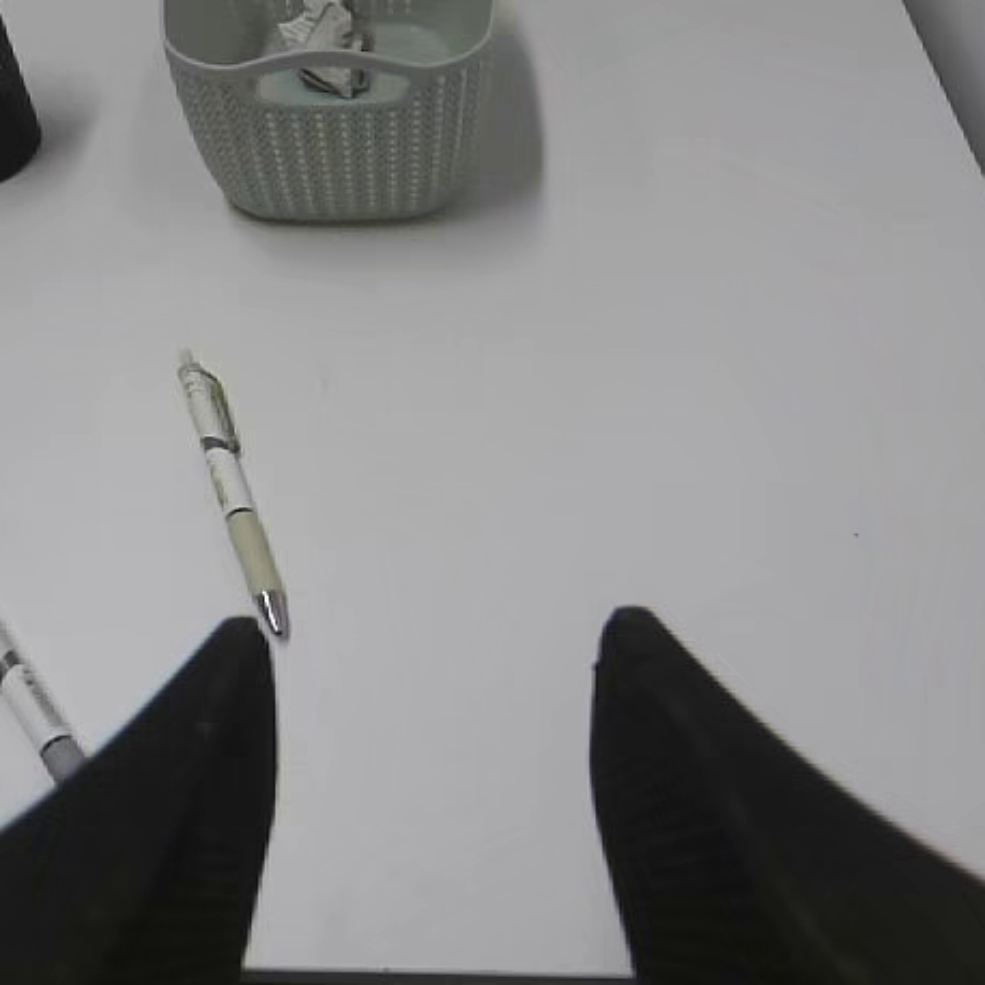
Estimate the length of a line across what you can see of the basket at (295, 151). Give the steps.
Actual span ~ 12.9 cm
Opposite edges: (183, 110), (478, 110)
Span in pixels = 478 - 183 = 295 px
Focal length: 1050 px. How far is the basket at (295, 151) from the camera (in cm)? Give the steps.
Depth = focal length * actual span / span in pixels = 1050 * 12.9 / 295 = 45.9 cm
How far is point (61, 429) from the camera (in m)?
0.438
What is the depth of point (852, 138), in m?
0.554
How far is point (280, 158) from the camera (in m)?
0.471
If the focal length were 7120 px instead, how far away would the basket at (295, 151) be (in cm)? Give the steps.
Depth = focal length * actual span / span in pixels = 7120 * 12.9 / 295 = 311.3 cm
